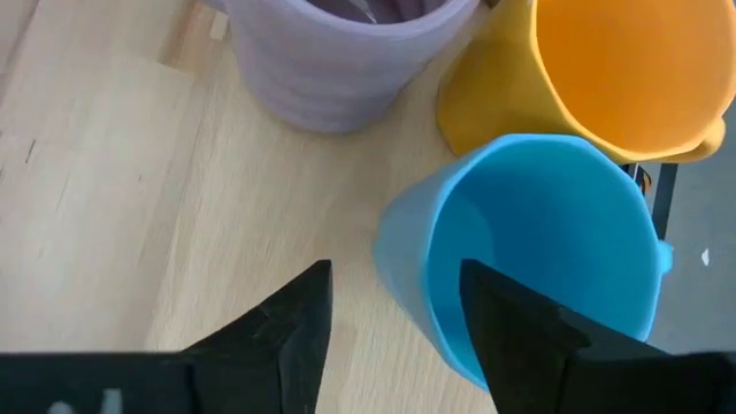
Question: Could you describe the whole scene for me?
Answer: Three mugs sit close together on a pale wood surface: a lavender one at the top, a yellow one at the upper right and a light blue one tilted below it. Two black gripper fingers reach in from the bottom, with one overlapping the opening of the blue mug. A grey area is visible along the right side.

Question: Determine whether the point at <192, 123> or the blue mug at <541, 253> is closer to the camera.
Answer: blue mug at <541, 253>

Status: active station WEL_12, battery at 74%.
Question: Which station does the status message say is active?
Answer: The active station is WEL_12.

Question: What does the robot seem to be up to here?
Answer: It seems to be getting ready to grasp the blue mug by its rim.

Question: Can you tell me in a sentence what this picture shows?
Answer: A black two-fingered gripper is positioned over a light wooden surface with a blue, a yellow and a lavender mug close together.

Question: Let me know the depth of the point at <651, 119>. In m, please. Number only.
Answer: 0.158

